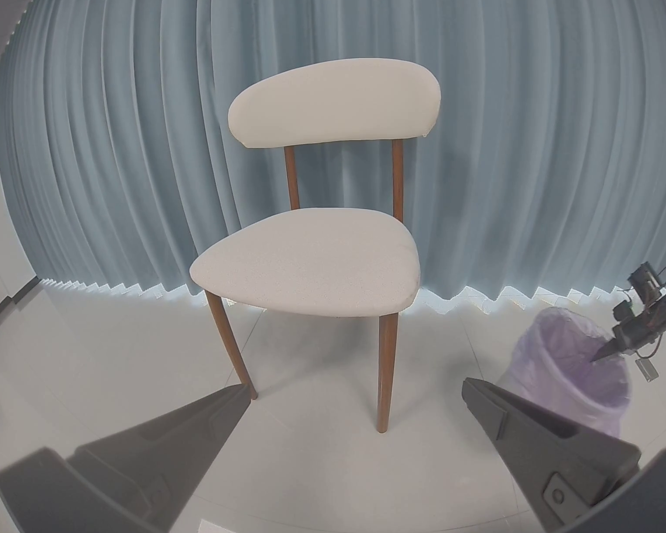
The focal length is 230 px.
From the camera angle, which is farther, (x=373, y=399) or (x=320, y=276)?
(x=373, y=399)

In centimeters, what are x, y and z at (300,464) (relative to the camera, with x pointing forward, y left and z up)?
(43.9, 9.0, -48.3)

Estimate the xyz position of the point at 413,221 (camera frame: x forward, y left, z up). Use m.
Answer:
(0.719, -0.267, 0.150)

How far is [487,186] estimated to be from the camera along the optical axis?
2.052 feet

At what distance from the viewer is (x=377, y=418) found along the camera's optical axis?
51.9cm

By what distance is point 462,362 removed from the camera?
2.009 ft

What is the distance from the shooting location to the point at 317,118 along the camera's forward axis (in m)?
0.444

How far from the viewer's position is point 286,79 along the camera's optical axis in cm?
39.9

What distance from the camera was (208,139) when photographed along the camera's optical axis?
0.593 meters

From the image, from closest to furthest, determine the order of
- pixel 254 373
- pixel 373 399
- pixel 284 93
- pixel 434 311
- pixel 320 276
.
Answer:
1. pixel 320 276
2. pixel 284 93
3. pixel 373 399
4. pixel 254 373
5. pixel 434 311

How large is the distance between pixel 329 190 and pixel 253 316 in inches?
22.66

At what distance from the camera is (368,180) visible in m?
0.701

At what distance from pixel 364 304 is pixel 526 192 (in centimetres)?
73.0

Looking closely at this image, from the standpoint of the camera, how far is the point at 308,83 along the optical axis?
0.397 metres

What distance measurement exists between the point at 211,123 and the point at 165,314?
86.3cm

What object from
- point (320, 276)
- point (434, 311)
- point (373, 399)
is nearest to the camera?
point (320, 276)

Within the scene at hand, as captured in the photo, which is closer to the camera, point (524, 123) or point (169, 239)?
point (524, 123)

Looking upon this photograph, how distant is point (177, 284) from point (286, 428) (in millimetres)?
912

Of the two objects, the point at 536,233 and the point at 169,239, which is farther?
the point at 169,239

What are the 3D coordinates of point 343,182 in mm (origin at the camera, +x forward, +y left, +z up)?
(715, -32, 275)

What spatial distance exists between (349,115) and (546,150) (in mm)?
695

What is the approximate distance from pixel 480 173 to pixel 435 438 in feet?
2.550

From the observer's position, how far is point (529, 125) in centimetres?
45.8
